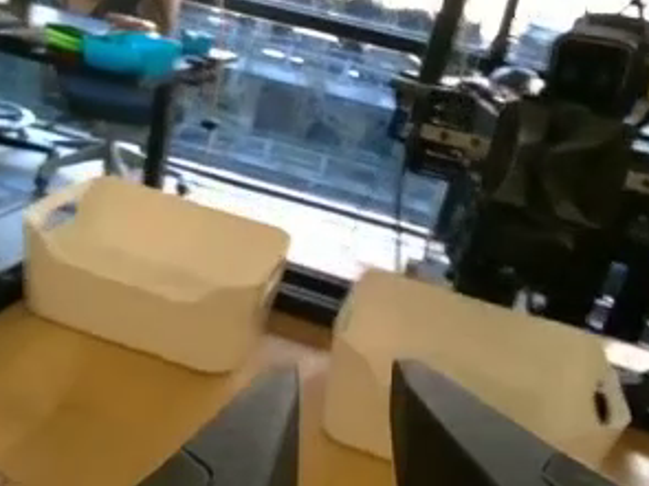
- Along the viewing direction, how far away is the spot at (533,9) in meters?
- Roughly 2.93 m.
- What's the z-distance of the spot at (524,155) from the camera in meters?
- Roughly 0.44 m.
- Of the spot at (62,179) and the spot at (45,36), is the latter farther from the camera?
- No.
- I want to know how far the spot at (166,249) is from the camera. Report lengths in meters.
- Roughly 0.64 m.
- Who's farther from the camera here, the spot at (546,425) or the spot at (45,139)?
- The spot at (45,139).
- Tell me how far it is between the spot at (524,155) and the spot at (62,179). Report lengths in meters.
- Roughly 2.96 m.
